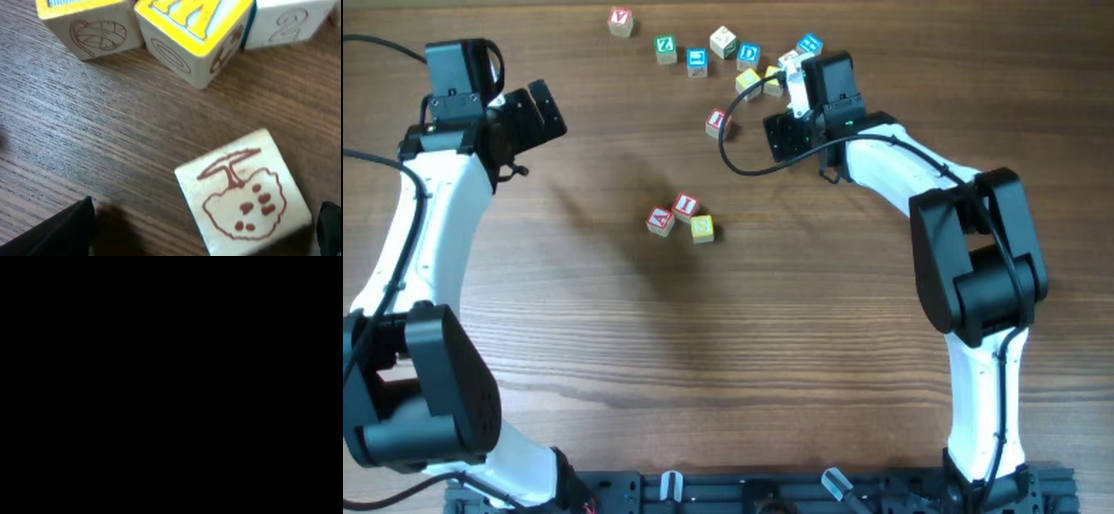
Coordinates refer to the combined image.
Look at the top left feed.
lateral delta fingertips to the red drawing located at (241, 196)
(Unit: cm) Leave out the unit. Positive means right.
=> 1.0
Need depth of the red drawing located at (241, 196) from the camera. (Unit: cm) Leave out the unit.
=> 7.4
